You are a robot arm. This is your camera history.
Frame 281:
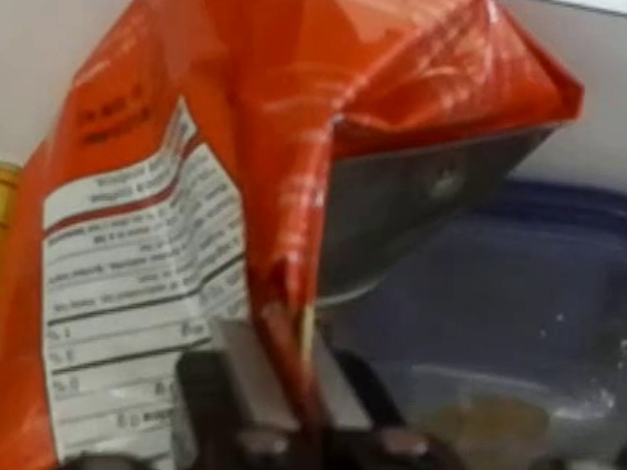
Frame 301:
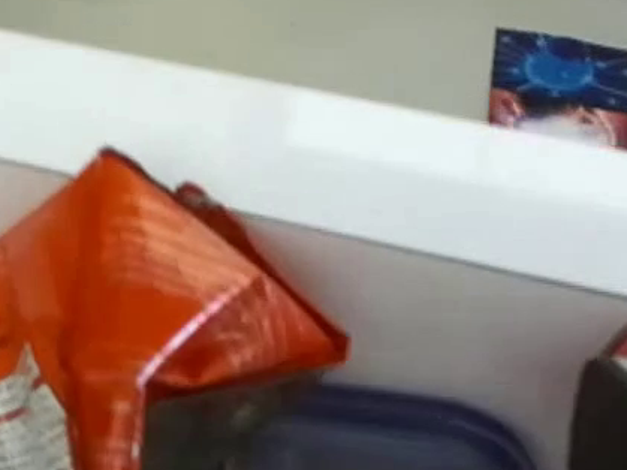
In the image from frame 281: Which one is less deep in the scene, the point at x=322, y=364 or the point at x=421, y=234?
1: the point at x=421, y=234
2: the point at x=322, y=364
2: the point at x=322, y=364
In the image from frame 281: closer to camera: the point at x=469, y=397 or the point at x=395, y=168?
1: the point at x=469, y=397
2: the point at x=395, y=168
2: the point at x=395, y=168
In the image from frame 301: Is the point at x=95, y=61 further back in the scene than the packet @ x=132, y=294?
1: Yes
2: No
1: Yes
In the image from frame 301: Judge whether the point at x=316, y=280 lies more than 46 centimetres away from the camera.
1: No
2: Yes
1: No
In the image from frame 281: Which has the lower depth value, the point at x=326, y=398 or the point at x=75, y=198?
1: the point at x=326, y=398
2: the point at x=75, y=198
1: the point at x=326, y=398
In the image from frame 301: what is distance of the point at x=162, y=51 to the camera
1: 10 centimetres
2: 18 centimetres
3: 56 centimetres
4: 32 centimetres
3: 56 centimetres
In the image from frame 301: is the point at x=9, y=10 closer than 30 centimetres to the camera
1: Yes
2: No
2: No
